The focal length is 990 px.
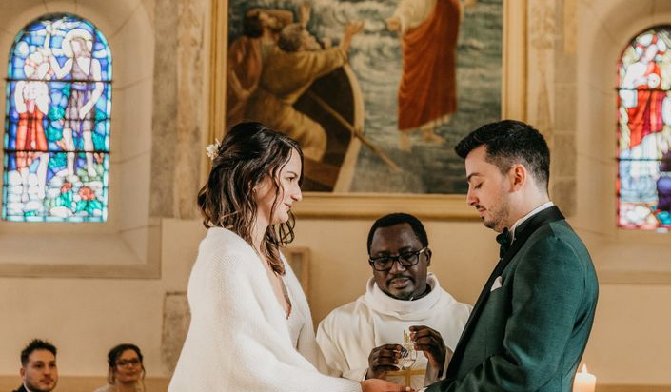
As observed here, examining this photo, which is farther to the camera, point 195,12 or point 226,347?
point 195,12

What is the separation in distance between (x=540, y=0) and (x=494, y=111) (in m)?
0.99

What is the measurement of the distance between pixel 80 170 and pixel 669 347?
510cm

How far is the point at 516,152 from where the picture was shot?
318 cm

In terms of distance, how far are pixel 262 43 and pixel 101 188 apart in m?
1.89

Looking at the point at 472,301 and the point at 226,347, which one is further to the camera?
the point at 472,301

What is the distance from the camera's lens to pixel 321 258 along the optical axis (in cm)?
769

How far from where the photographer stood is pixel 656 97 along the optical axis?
8495mm

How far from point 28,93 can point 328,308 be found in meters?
3.31

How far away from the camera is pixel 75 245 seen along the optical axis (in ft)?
26.8

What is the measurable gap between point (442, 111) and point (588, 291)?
5031mm

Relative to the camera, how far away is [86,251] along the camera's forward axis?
26.5ft

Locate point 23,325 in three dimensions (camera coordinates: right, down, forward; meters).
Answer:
(-2.45, 1.02, 7.86)

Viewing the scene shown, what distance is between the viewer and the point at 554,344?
2.88 m

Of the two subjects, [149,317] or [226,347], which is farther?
[149,317]

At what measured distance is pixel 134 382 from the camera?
23.4 ft

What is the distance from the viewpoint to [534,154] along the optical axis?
10.5 ft

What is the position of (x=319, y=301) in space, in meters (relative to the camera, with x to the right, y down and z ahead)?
(-0.13, 0.82, 7.65)

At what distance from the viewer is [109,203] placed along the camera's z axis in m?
8.43

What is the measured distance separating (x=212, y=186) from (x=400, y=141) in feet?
15.8

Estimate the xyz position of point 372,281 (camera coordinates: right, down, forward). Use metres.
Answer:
(0.18, 0.41, 4.78)
